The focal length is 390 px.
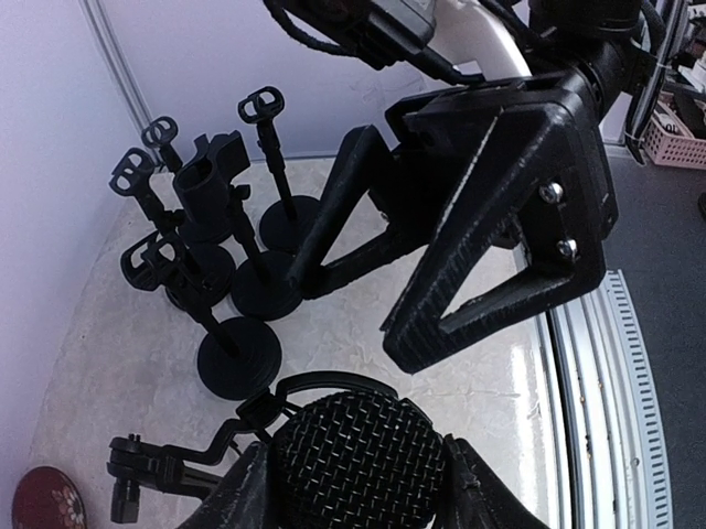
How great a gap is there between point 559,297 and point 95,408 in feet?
1.88

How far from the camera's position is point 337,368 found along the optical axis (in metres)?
0.46

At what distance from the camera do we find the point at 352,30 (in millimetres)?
109

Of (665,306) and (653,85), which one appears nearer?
(665,306)

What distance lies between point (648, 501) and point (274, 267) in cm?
58.2

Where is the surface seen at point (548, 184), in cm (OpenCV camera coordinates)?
(5.2, -2.2, 9.5)

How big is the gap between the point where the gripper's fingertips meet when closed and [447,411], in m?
0.35

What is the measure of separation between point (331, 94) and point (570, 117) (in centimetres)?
65.2

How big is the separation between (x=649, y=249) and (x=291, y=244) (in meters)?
0.57

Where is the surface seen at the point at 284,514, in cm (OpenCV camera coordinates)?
(-1.5, 5.4, 7.2)

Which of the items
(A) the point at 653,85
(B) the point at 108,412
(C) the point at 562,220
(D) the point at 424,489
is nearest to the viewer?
(D) the point at 424,489

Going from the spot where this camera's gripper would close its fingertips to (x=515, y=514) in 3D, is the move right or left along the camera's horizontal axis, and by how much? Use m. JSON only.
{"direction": "right", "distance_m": 0.029}

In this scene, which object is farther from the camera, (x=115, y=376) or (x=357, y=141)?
(x=115, y=376)

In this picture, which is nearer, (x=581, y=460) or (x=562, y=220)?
(x=562, y=220)

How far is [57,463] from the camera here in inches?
15.27

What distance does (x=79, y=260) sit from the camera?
562 mm

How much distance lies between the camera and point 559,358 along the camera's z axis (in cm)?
43.9

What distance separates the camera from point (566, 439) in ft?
1.24

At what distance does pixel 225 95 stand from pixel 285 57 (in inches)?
5.82

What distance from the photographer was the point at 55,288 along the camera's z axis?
1.641 ft

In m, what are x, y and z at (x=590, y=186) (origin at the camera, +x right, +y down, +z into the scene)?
(0.069, -0.023, 0.098)

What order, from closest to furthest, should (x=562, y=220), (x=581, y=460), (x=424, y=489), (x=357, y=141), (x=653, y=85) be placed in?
(x=424, y=489) < (x=562, y=220) < (x=357, y=141) < (x=581, y=460) < (x=653, y=85)

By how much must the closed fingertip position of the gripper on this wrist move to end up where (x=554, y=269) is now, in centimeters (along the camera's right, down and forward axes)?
(6.3, -4.9, 2.0)

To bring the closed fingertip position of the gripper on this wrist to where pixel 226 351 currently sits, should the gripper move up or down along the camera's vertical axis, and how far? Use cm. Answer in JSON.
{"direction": "down", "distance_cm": 5.3}

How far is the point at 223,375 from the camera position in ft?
1.48

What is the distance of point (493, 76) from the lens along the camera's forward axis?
0.12 metres

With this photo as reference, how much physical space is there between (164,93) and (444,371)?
2.350 feet
